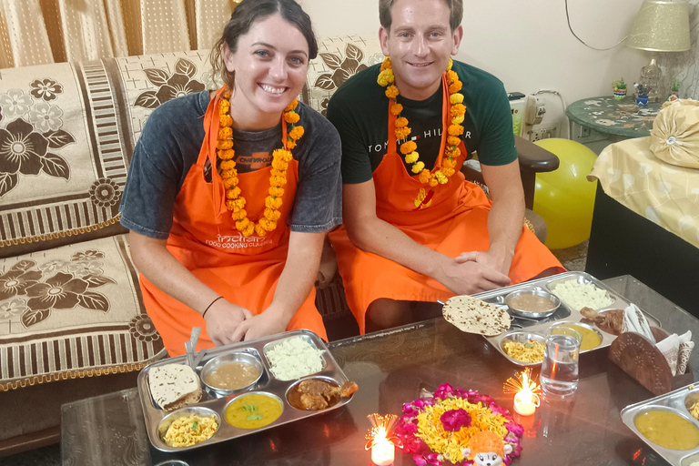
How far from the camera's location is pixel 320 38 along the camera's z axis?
2.70 m

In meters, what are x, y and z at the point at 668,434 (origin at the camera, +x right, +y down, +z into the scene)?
(0.62, 0.39, 1.18)

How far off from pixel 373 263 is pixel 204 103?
2.25 feet

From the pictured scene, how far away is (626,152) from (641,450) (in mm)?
1449

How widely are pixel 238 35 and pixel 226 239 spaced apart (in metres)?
0.58

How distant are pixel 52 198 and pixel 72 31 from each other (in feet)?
2.32

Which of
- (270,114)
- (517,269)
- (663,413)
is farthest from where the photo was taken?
(517,269)

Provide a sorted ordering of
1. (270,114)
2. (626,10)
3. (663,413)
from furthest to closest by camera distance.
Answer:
(626,10) → (270,114) → (663,413)

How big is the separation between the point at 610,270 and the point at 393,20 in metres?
1.43

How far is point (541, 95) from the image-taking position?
11.7 feet

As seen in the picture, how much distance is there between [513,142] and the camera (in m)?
2.00

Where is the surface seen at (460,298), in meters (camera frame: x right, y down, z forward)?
(0.29, 0.17, 1.59)

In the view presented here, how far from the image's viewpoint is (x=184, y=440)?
3.78 ft

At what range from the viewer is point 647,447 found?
118 cm

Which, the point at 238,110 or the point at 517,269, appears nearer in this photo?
the point at 238,110

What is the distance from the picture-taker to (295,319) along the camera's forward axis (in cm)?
166

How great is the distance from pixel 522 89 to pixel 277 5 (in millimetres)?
2362

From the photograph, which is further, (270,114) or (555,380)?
(270,114)

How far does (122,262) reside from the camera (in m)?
2.07

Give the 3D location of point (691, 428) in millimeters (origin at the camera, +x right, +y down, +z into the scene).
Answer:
(672, 384, 1199)

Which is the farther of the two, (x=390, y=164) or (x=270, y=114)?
(x=390, y=164)

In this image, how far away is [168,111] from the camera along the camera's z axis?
1.61 meters

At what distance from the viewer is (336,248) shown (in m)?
2.06
